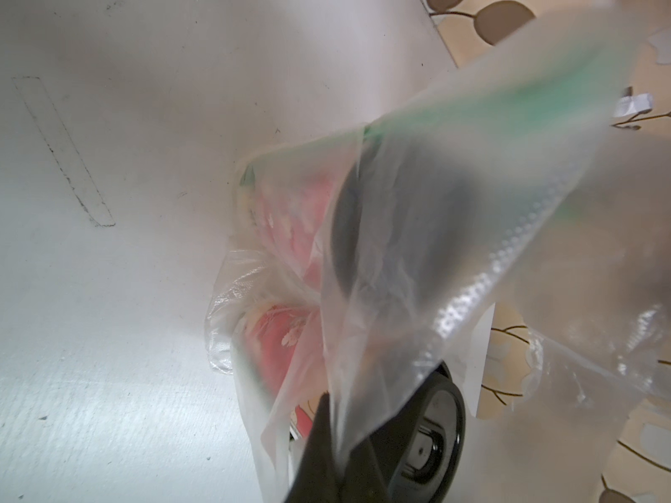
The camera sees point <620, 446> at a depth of 52 centimetres.
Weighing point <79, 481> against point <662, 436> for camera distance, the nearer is point <79, 481>.
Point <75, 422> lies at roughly 19 centimetres from the camera.
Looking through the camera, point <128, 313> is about 21 centimetres away.
